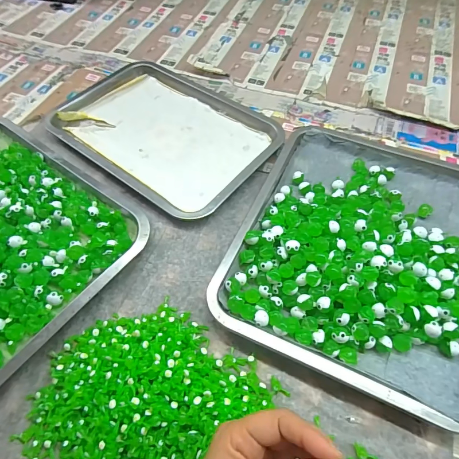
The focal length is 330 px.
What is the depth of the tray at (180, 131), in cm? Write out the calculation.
Edge pixels: (46, 119), (284, 137)
True size ~ 35.0 cm
Size in the image = sqrt((284 - 46)**2 + (137 - 119)**2) = 239 px
Depth = focal length * true size / size in the image = 330 * 35.0 / 239 = 48.3 cm
